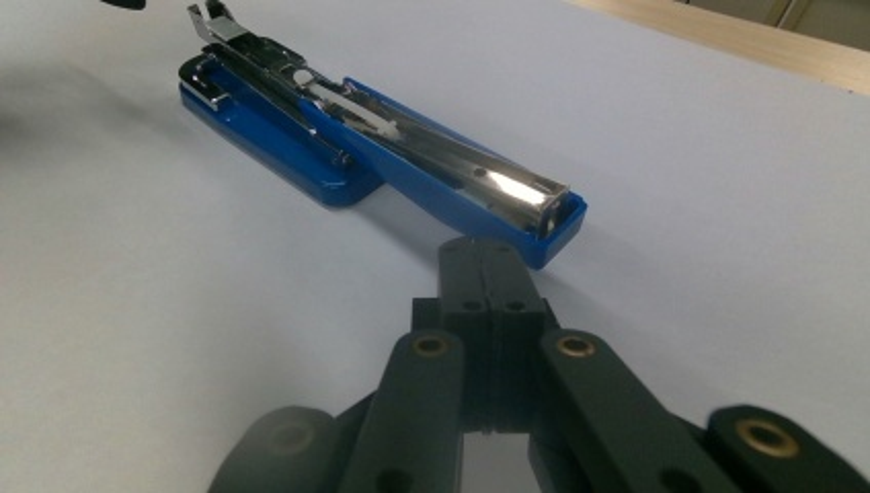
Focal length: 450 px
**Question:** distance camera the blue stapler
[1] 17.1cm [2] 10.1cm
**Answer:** 1

